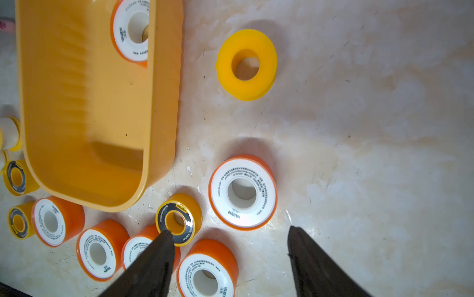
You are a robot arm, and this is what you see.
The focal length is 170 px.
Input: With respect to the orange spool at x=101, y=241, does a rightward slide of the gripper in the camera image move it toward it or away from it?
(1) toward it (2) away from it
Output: (2)
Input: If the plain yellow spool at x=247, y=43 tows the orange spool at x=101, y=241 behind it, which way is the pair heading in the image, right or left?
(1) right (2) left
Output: (1)
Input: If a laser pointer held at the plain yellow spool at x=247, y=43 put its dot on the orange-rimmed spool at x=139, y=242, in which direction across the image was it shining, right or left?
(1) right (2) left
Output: (2)
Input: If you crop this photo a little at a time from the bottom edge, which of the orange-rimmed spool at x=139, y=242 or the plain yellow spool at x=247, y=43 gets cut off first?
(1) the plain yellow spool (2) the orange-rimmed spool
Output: (2)
